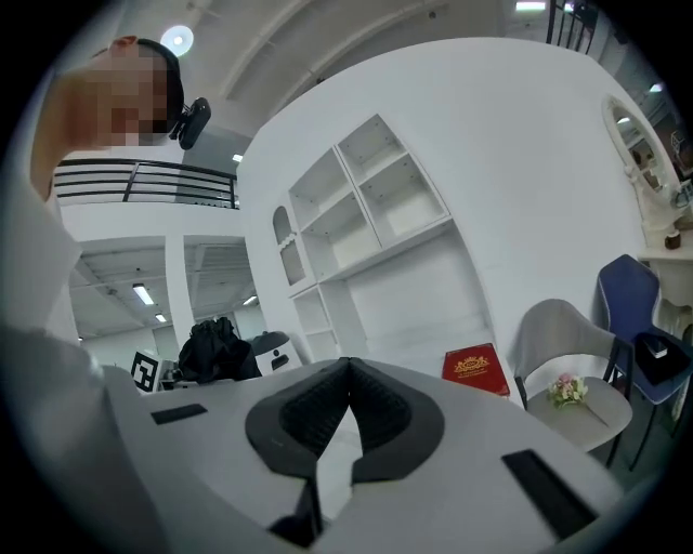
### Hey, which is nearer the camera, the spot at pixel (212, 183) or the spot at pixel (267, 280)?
the spot at pixel (267, 280)

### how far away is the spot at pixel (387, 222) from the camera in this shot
approx. 809 mm

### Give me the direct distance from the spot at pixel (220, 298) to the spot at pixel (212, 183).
approx. 3535 mm

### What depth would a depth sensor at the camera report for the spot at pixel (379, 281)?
approx. 938 mm

